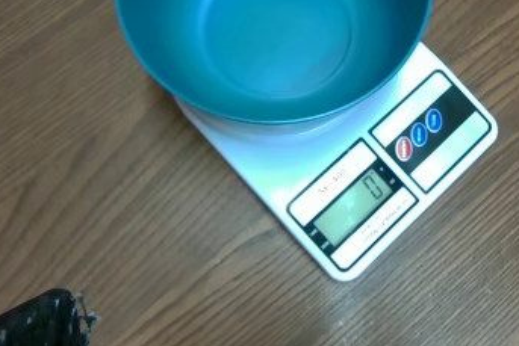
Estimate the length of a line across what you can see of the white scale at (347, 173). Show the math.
Actual span ≈ 14.9 cm
Edges: (262, 197), (427, 50)
Span in pixels = √((427 - 262)² + (197 - 50)²) = 221 px
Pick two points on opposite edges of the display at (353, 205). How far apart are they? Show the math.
Actual span ≈ 5.0 cm
Edges: (324, 234), (381, 180)
Span in pixels = √((381 - 324)² + (234 - 180)²) = 79 px
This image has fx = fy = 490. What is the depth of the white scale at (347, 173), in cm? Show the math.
Distance = focal length · actual span / span in pixels = 490 · 14.9 / 221 = 33.0 cm
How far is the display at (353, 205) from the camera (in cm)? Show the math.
Distance = focal length · actual span / span in pixels = 490 · 5.0 / 79 = 31.0 cm
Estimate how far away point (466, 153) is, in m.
0.325
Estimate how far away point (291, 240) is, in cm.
32.0
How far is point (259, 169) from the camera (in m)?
0.308
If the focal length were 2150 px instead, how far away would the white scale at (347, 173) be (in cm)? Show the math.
Distance = focal length · actual span / span in pixels = 2150 · 14.9 / 221 = 145.0 cm
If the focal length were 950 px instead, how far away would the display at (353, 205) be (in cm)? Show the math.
Distance = focal length · actual span / span in pixels = 950 · 5.0 / 79 = 60.1 cm
